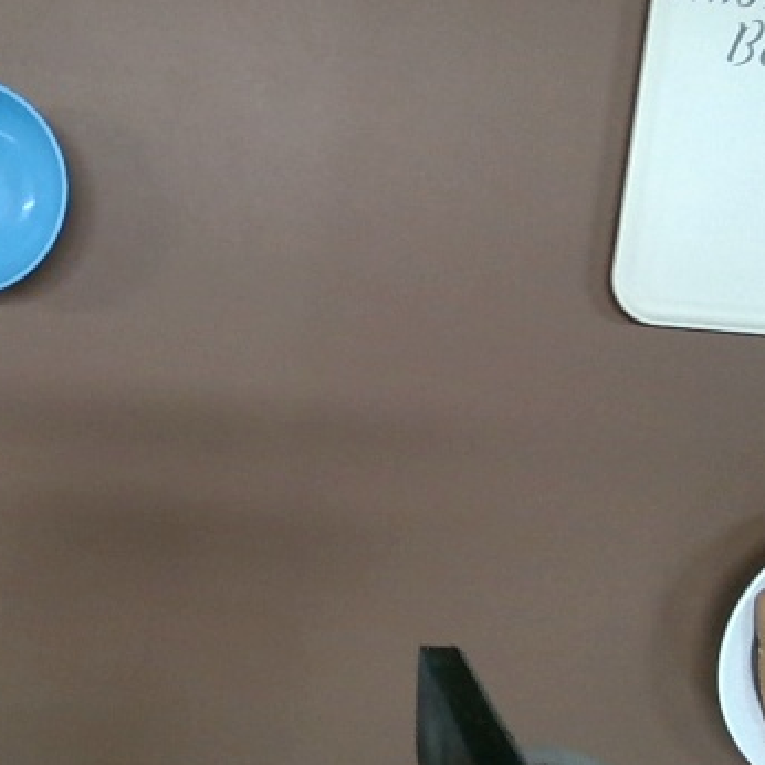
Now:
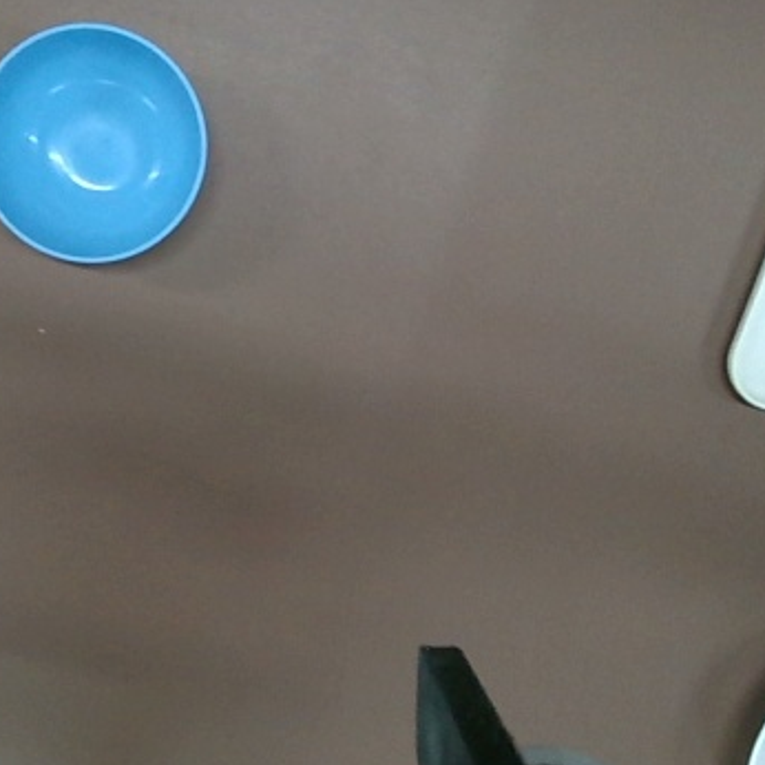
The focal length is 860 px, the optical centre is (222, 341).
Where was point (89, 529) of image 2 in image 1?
[34, 553]
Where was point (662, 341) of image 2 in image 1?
[545, 278]
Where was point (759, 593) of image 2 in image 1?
[697, 507]
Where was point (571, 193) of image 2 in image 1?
[427, 153]
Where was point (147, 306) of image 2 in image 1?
[49, 330]
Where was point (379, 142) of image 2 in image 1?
[236, 139]
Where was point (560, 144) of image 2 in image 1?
[407, 110]
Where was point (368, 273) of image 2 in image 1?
[251, 262]
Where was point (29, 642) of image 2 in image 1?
out of view
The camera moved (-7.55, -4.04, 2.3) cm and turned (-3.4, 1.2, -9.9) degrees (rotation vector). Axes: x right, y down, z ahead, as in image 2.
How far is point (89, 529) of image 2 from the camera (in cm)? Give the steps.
Same point in image 1: (34, 553)
Lens distortion: small
With the camera's turn undone = (34, 553) rotated by (3.4, -1.2, 9.9) degrees = (-12, 464)
Disparity in x = -12 - 89 = -101 px
Pixels from centre = -12 - 222 = -234 px
Depth = (focal length × move right - pixels from centre × move ahead) / disparity = (860 × (-7.55) - (-234) × 2.3) / (-101) = (-6493 - (-538.2)) / (-101) = -5954.8 / (-101) = 59.0 cm
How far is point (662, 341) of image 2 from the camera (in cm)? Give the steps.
Same point in image 1: (545, 278)
Lens distortion: small
With the camera's turn undone = (545, 278) rotated by (3.4, -1.2, 9.9) degrees = (536, 282)
Disparity in x = 536 - 662 = -126 px
Pixels from centre = 536 - 222 = 314 px
Depth = (focal length × move right - pixels from centre × move ahead) / disparity = (860 × (-7.55) - 314 × 2.3) / (-126) = (-6493 - 722.2) / (-126) = -7215.2 / (-126) = 57.3 cm
